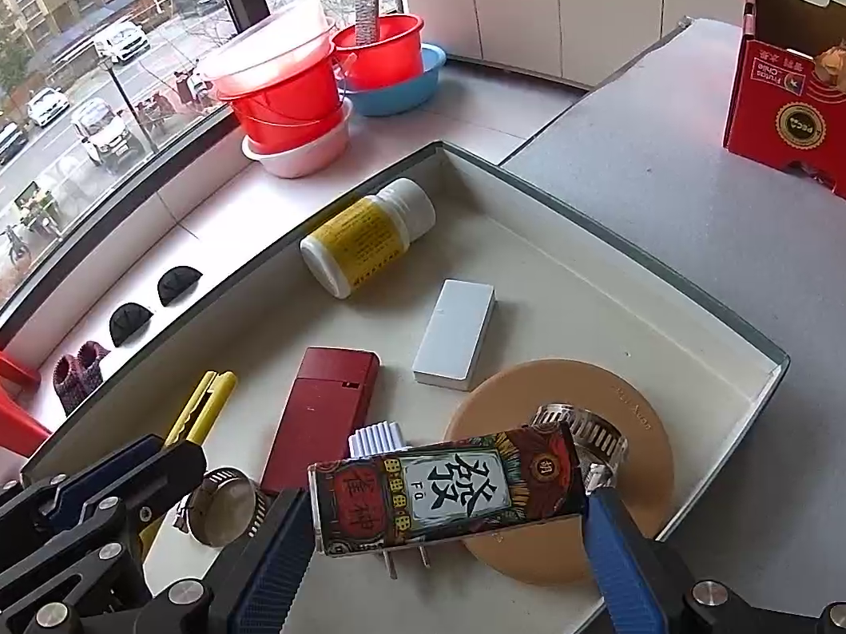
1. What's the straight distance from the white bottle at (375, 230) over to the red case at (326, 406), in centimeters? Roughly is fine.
around 8 centimeters
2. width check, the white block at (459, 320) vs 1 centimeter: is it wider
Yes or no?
yes
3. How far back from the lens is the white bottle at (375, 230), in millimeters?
around 219 millimeters
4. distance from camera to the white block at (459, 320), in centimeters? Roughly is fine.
around 21 centimeters
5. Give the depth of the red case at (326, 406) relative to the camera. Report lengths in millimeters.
around 194 millimeters
